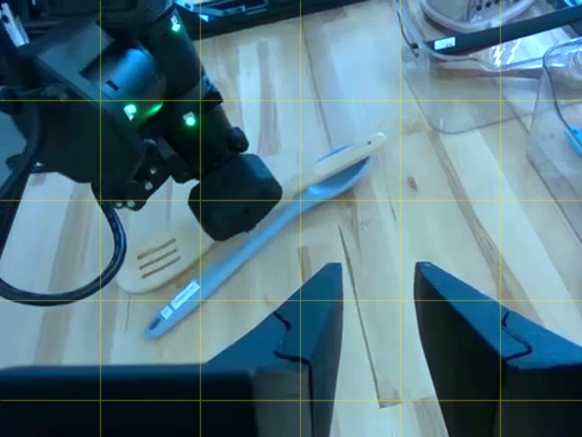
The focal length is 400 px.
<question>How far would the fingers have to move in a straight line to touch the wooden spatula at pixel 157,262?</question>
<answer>14 inches in a straight line.</answer>
